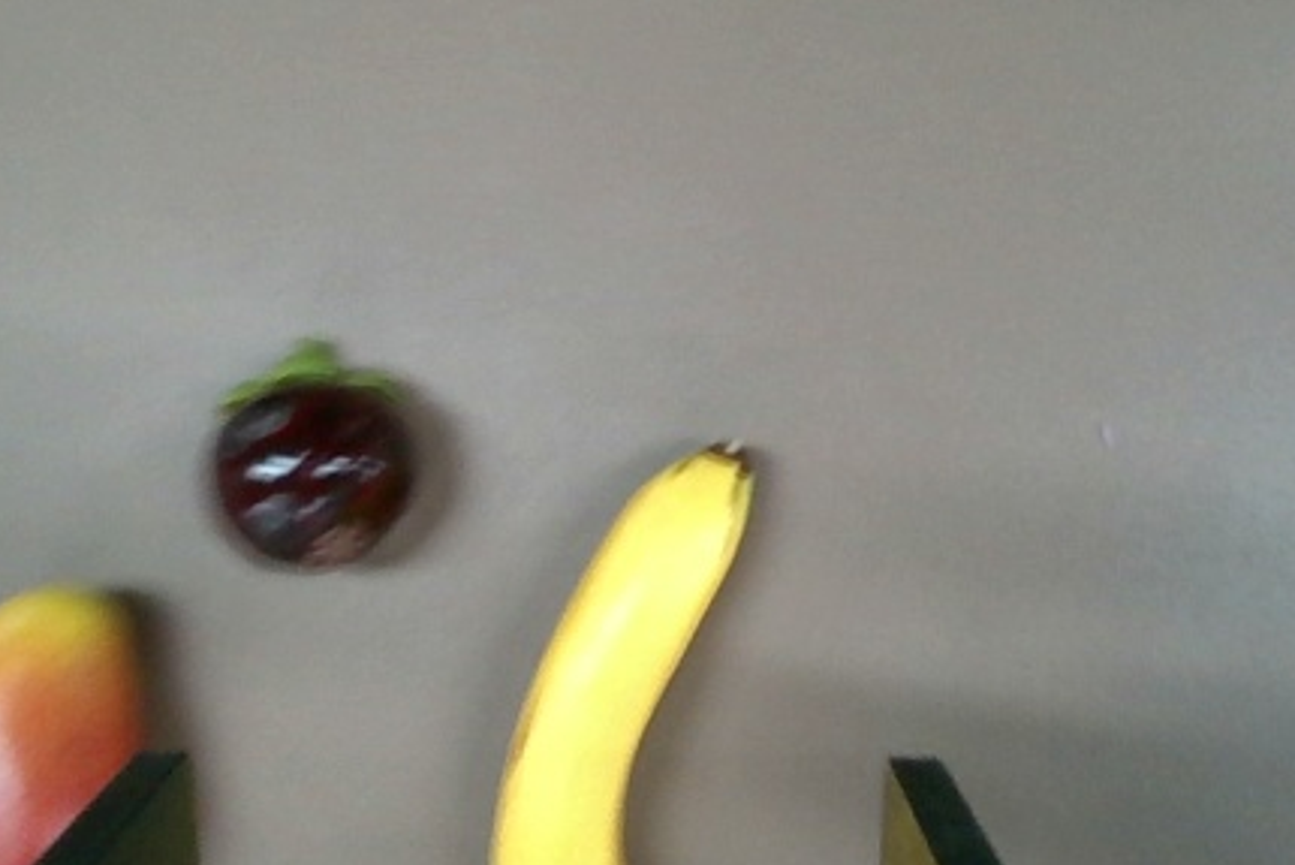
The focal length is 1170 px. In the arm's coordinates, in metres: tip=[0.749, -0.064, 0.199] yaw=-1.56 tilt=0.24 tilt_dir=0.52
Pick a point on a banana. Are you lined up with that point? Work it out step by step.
Banana: at (606, 800)
Where the gripper would land: (646, 669)
Error right in the image ≈ -0.012 m
Error up in the image ≈ -0.036 m
Image right, in the arm's axes = (cos(yaw), sin(yaw)) = (cos(-1.56), sin(-1.56)) = (0.011, -1.000)
Image up, in the arm's axes = (-sin(yaw), cos(yaw)) = (1.000, 0.011)
Move = error right * image right + error up * image up = -0.012 * (0.011, -1.000) + (-0.036) * (1.000, 0.011) = (-0.036, 0.012) m
Goal = tip + move = (0.749, -0.064) + (-0.036, 0.012) = (0.713, -0.052) m
Distance to move = sqrt((-0.036)^2 + 0.012^2) = 0.038 m
Lined up (within 0.02 m)? 0.038 >= 0.02, so no
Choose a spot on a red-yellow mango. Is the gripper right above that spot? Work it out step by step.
Red-yellow mango: at (25, 733)
Where the gripper would land: (646, 669)
Error right in the image ≈ -0.176 m
Error up in the image ≈ -0.016 m
Image right, in the arm's axes = (cos(yaw), sin(yaw)) = (cos(-1.56), sin(-1.56)) = (0.011, -1.000)
Image up, in the arm's axes = (-sin(yaw), cos(yaw)) = (1.000, 0.011)
Move = error right * image right + error up * image up = -0.176 * (0.011, -1.000) + (-0.016) * (1.000, 0.011) = (-0.018, 0.176) m
Goal = tip + move = (0.749, -0.064) + (-0.018, 0.176) = (0.731, 0.112) m
Distance to move = sqrt((-0.018)^2 + 0.176^2) = 0.177 m
Lined up (within 0.02 m)? 0.177 >= 0.02, so no
